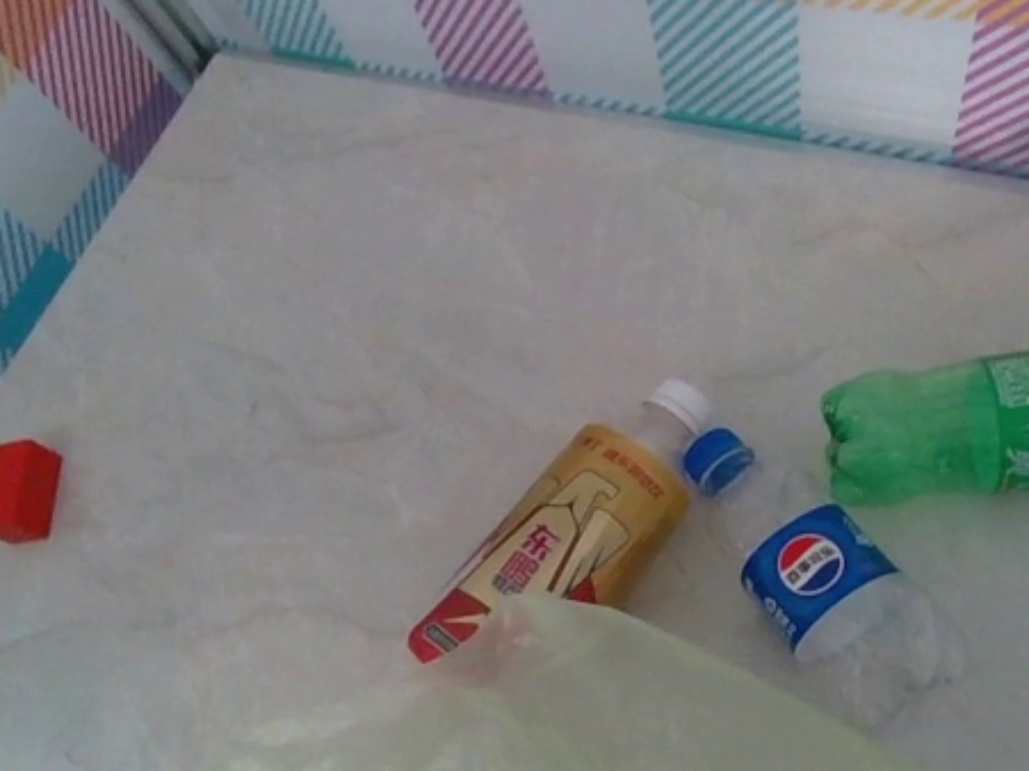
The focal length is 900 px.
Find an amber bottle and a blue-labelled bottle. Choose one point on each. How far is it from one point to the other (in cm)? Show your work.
Amber bottle: pixel (555, 544), depth: about 40.2 cm
Blue-labelled bottle: pixel (829, 591), depth: about 36.6 cm
Difference across the image: about 11.3 cm
Depth difference = 40.2 - 36.6 = 3.6 cm
Straight-line distance = sqrt(difference across the image^2 + depth difference^2) = sqrt(11.3^2 + 3.6^2) = 11.9 cm
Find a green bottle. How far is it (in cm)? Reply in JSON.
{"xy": [1000, 423], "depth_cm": 37.2}
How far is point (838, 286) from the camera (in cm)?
48.1
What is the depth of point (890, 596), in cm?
36.1
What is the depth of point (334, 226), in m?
0.603
